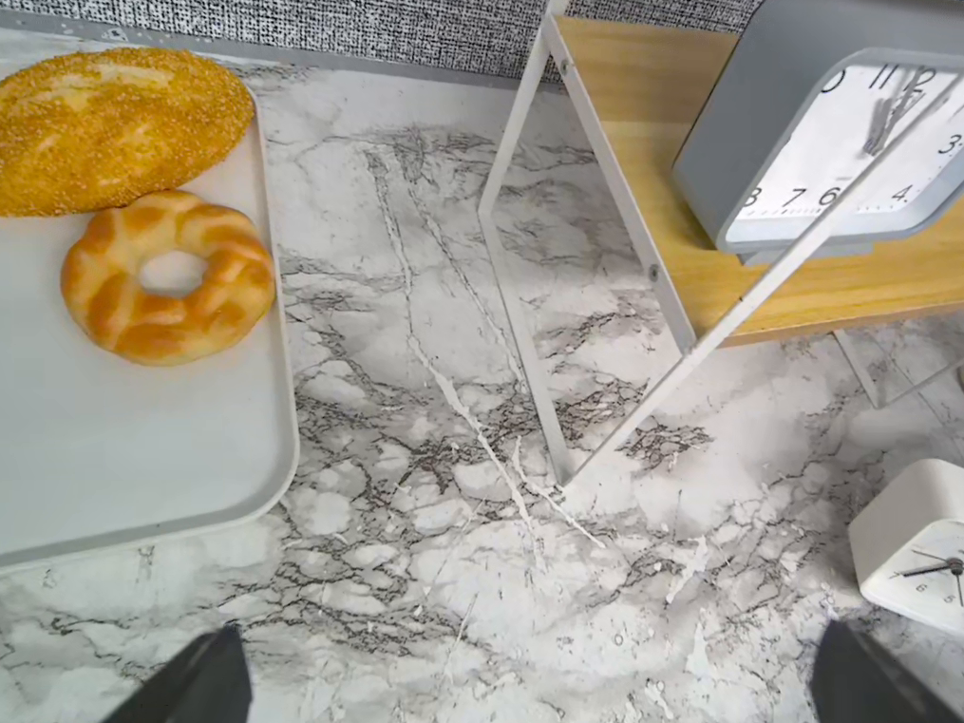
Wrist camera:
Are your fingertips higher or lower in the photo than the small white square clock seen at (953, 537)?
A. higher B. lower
B

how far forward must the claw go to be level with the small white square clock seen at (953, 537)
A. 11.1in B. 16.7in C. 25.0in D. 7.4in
D

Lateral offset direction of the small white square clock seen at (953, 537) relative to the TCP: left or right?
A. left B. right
B

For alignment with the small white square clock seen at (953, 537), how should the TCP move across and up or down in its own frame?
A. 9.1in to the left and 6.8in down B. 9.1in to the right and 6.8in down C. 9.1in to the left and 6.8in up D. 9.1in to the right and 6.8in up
B

